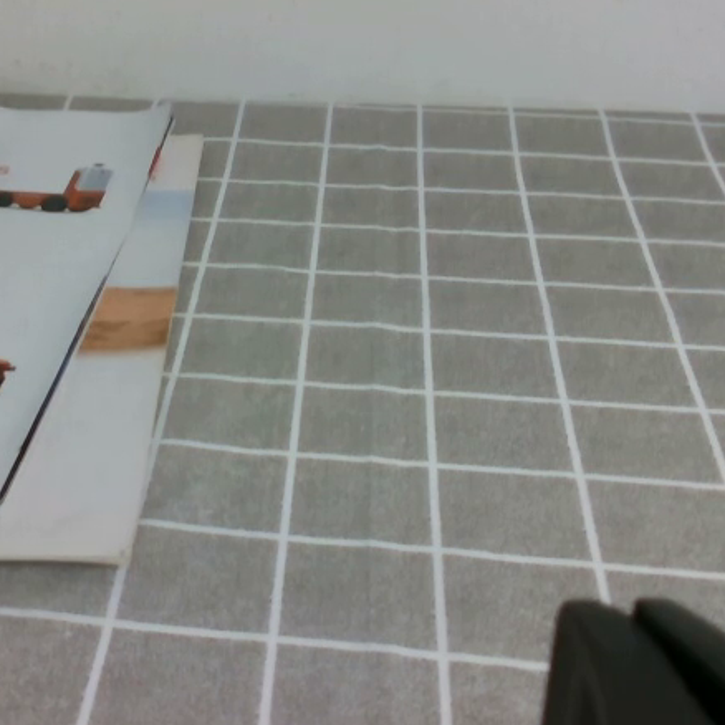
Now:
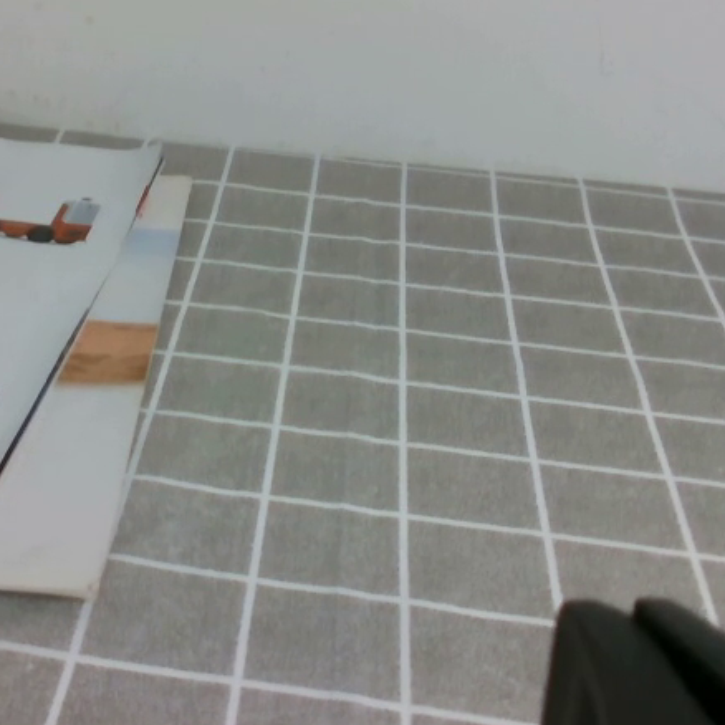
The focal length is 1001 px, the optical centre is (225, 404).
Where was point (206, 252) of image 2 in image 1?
[221, 211]
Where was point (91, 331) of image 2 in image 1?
[110, 298]
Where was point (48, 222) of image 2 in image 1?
[61, 191]
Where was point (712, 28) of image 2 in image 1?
out of view
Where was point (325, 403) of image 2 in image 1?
[348, 356]
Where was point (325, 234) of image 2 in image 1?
[341, 184]
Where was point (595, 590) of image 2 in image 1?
[630, 528]
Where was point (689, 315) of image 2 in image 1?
[719, 243]
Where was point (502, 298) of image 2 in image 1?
[525, 238]
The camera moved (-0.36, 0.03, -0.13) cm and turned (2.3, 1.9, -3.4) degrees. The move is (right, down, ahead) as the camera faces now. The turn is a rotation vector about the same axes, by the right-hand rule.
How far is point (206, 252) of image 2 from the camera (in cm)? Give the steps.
Same point in image 1: (221, 211)
Lens distortion: small
Corrected for the turn = (221, 211) rotated by (-2.3, -1.9, 3.4) degrees = (198, 251)
Disparity in x = 198 - 206 = -8 px, too small to triangulate
Depth ≈ 48.2 cm
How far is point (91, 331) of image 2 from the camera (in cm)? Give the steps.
Same point in image 1: (110, 298)
Lens distortion: small
Corrected for the turn = (110, 298) rotated by (-2.3, -1.9, 3.4) degrees = (82, 330)
Disparity in x = 82 - 91 = -9 px, too small to triangulate
Depth ≈ 42.0 cm
